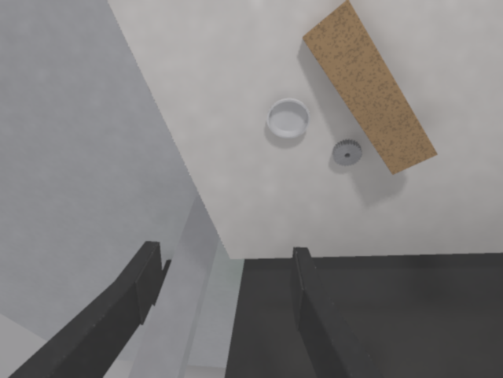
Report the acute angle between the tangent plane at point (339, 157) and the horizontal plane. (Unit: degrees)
0
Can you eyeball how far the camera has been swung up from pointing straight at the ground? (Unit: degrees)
44
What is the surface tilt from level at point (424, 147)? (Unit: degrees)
10
